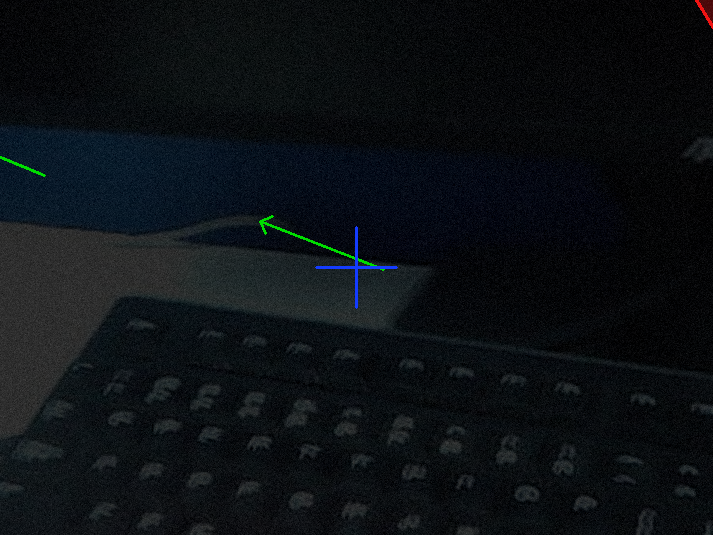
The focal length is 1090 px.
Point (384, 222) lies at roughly 51.5 centimetres from the camera.
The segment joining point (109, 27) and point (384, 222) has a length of 20.3 centimetres.
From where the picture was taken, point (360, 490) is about 36.3 centimetres away.
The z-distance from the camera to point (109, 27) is 34.1 centimetres.
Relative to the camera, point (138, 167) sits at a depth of 54.2 centimetres.
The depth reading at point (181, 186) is 54.2 centimetres.
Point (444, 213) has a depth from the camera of 49.9 centimetres.
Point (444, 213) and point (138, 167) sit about 15.6 centimetres from each other.
